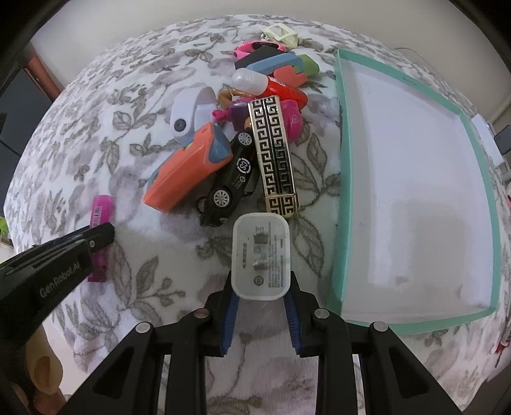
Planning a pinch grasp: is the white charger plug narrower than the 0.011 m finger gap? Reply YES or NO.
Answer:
NO
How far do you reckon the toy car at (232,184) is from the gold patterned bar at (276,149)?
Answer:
0.034 m
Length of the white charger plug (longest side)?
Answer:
0.042 m
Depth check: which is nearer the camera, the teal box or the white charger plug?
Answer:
the white charger plug
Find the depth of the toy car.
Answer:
0.114 m
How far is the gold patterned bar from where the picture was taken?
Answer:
0.112 m
